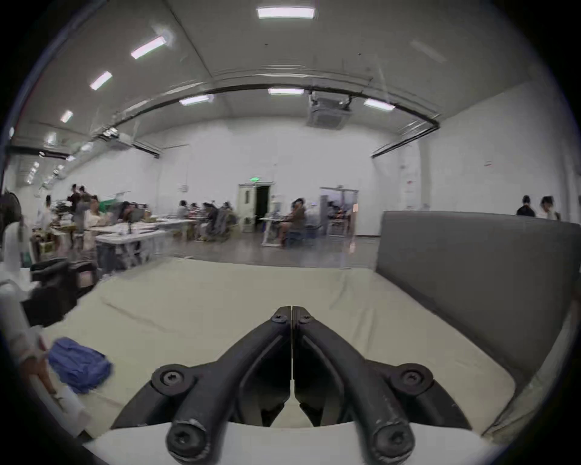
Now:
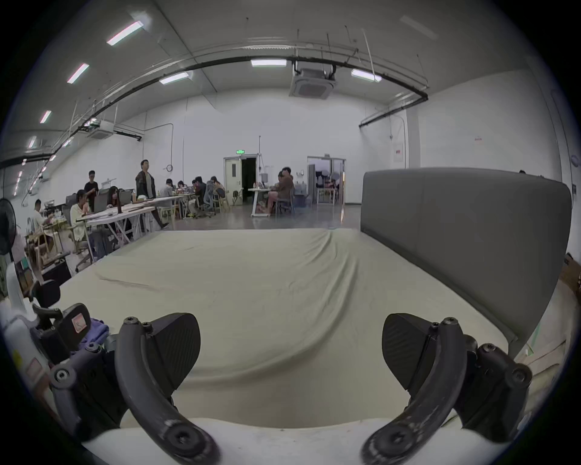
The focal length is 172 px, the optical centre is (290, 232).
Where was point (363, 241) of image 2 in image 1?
[379, 285]
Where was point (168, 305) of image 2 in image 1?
[178, 350]
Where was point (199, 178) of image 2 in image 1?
[212, 202]
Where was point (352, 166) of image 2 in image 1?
[364, 197]
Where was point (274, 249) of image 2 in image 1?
[290, 293]
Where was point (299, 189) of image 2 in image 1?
[311, 220]
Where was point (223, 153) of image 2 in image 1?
[238, 179]
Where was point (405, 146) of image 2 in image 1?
[416, 177]
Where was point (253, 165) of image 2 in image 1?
[266, 192]
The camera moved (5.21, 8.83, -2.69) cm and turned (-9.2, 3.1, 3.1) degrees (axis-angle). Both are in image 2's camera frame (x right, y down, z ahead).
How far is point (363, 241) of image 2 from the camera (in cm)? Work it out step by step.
Match in image 1: (379, 285)
Lens distortion: too large to triangulate
Depth ≈ 112.5 cm
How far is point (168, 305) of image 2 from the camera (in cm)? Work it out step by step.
Match in image 1: (178, 350)
Lens distortion: too large to triangulate
Depth ≈ 46.4 cm
